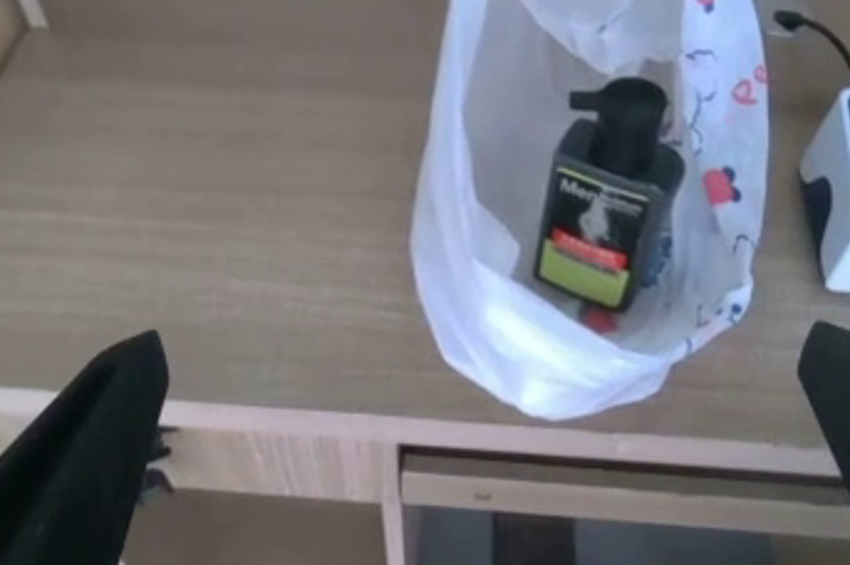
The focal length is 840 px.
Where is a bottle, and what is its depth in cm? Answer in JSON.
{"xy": [615, 169], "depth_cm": 40.3}
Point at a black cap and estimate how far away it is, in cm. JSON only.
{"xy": [628, 105], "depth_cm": 38.3}
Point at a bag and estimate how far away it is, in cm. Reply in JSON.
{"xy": [583, 6], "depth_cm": 56.2}
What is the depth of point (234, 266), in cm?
50.1
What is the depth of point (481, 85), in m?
0.536
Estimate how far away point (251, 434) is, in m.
0.503
